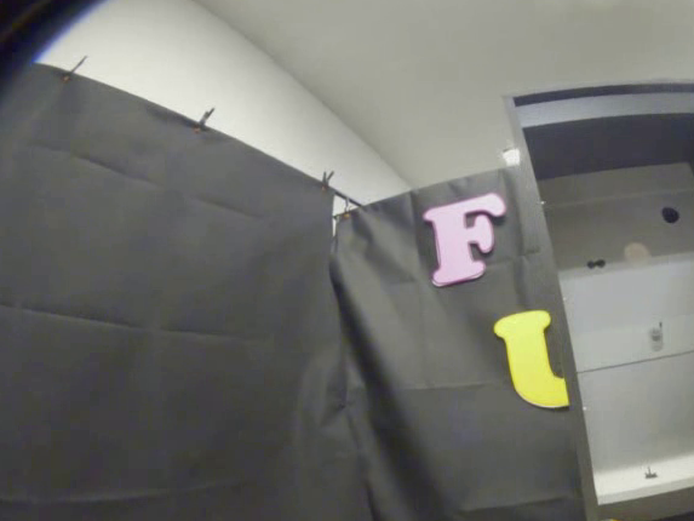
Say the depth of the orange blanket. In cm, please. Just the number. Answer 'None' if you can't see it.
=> None
Please report the distance between the lens and point <362, 405>. In cm, please. Just the number.
=> 112.5
Please tell me the depth of point <442, 115> as seen from the camera. In cm, please. Just the number.
=> 247.2
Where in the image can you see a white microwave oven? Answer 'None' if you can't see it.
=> None
If I'm looking through this camera, how far away is the cabinet? In cm, please. Just the number. Answer 'None' if you can't see it.
=> 52.8
